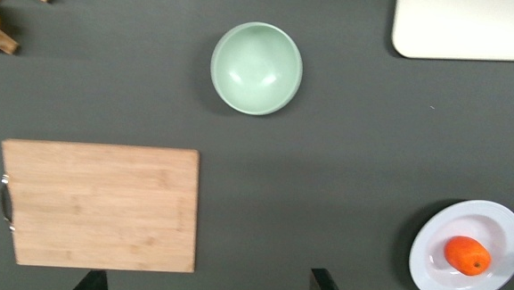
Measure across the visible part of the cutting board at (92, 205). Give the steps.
Physical span: about 33.2 cm
Edge pixels: (10, 201), (196, 211)
Span in the image = sqrt((196 - 10)^2 + (211 - 201)^2) = 186 px
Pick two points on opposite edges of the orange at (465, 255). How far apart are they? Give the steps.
Physical span: about 6.6 cm
Edge pixels: (454, 268), (479, 242)
Span in the image = sqrt((479 - 454)^2 + (268 - 242)^2) = 36 px
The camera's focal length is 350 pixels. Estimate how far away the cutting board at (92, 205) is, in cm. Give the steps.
Distance = focal length * physical span / span in the image = 350 * 33.2 / 186 = 62.5 cm
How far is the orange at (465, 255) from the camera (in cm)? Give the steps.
Distance = focal length * physical span / span in the image = 350 * 6.6 / 36 = 64.2 cm
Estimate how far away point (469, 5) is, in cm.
56.0
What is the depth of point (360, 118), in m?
0.607
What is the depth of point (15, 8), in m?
0.539
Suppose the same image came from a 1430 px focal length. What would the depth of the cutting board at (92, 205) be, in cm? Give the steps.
Distance = focal length * physical span / span in the image = 1430 * 33.2 / 186 = 255.2 cm
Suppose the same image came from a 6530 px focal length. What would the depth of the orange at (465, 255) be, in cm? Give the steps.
Distance = focal length * physical span / span in the image = 6530 * 6.6 / 36 = 1197.2 cm
